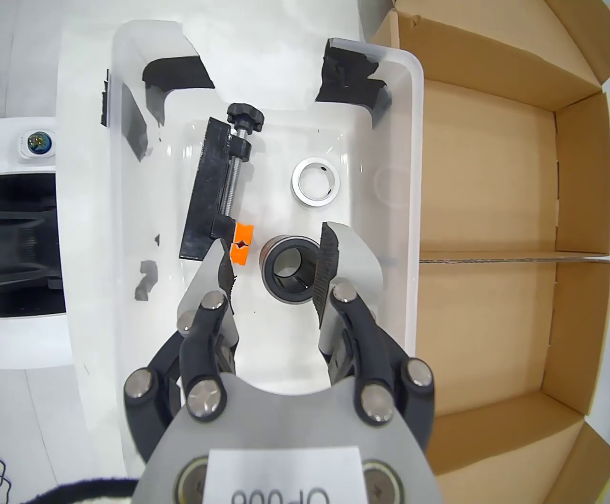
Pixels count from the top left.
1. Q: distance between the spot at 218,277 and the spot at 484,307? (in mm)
Around 332 millimetres, point to point.
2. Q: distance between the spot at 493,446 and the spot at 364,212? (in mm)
Around 301 millimetres, point to point.
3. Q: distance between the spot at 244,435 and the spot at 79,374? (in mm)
Around 268 millimetres, point to point.
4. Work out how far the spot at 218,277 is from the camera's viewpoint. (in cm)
Roughly 10.0 centimetres from the viewpoint.
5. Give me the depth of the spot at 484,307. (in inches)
About 10.8 inches.
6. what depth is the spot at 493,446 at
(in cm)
22.6 centimetres or so.
